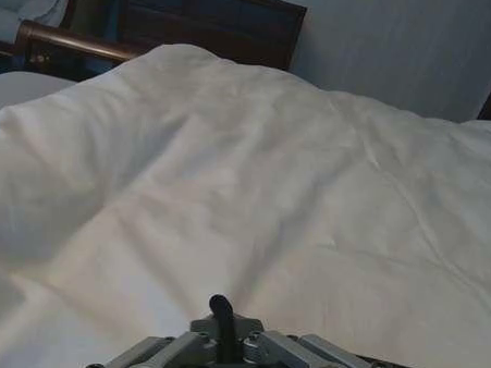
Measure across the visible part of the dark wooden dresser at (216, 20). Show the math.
Actual size ≈ 112.6 cm
Opposite edges: (121, 1), (297, 38)
Size in the image = √((297 − 121)² + (38 − 1)²) = 180 px
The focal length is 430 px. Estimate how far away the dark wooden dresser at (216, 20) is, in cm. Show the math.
Distance = focal length × actual size ÷ size in the image = 430 × 112.6 ÷ 180 = 269.0 cm
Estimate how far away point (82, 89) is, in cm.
55.0
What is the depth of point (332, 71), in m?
3.223
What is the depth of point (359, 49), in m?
3.144
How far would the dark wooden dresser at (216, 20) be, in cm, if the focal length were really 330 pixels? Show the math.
Distance = focal length × actual size ÷ size in the image = 330 × 112.6 ÷ 180 = 206.4 cm
